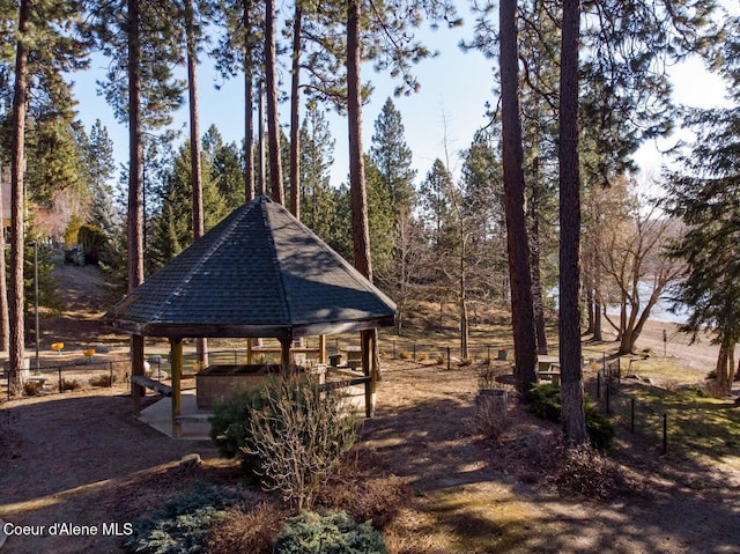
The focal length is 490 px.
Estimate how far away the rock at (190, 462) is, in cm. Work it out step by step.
Opposite edges: (179, 463), (202, 459)
Physical span ≈ 34.4 cm
Span in pixels = √((202 - 179)² + (463 - 459)²) = 23 px
Depth = focal length · physical span / span in pixels = 490 · 34.4 / 23 = 732.9 cm
